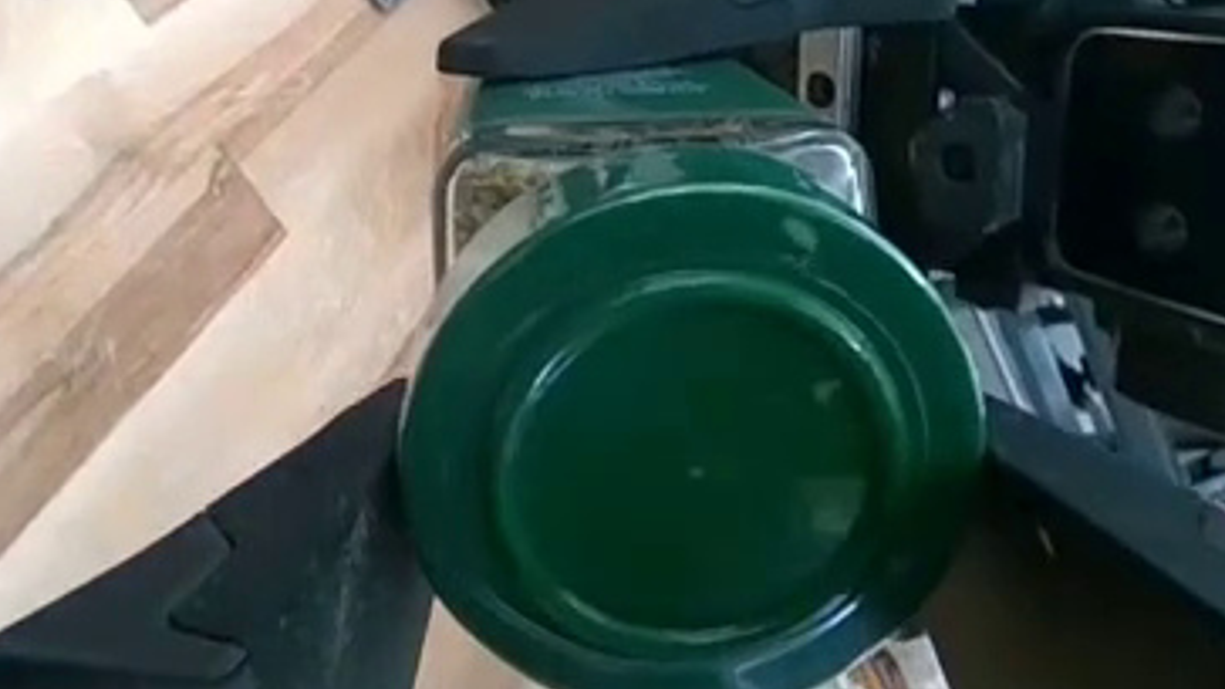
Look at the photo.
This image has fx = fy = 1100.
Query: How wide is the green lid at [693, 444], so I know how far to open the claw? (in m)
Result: 0.042 m
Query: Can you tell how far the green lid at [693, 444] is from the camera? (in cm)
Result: 8.2 cm
